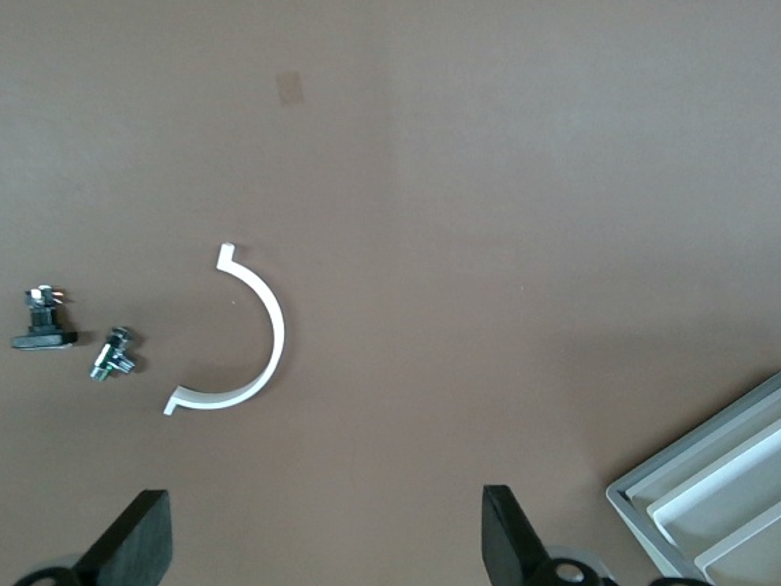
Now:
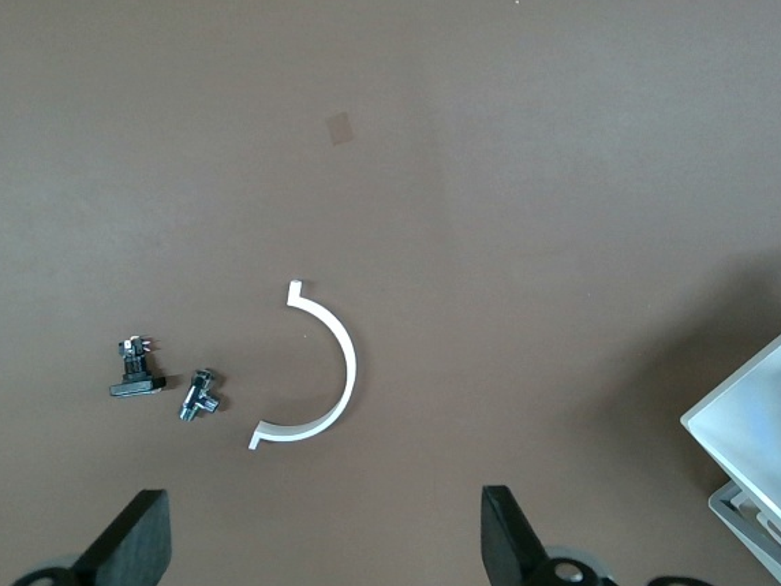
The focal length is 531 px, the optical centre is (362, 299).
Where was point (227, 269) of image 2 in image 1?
[154, 224]
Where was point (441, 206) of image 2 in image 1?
[387, 183]
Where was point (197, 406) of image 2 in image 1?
[110, 366]
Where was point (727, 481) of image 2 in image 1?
[625, 473]
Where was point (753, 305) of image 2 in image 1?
[668, 312]
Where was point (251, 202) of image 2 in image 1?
[187, 155]
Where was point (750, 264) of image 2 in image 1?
[671, 273]
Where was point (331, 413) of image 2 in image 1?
[254, 383]
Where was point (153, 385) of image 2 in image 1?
[63, 340]
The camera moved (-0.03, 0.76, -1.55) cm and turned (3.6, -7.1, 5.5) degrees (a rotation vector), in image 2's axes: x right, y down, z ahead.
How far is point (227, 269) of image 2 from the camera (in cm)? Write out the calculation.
Same point in image 1: (154, 224)
Lens distortion: small
Corrected for the turn = (154, 224) rotated by (-3.6, 7.1, -5.5) degrees = (223, 276)
Disparity in y = 276 - 269 = 7 px, too small to triangulate
Depth by eye ~ 58.1 cm
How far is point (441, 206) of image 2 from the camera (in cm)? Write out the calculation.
Same point in image 1: (387, 183)
Lens distortion: small
Corrected for the turn = (387, 183) rotated by (-3.6, 7.1, -5.5) degrees = (443, 211)
Disparity in y = 211 - 206 = 5 px, too small to triangulate
Depth by eye ~ 55.5 cm
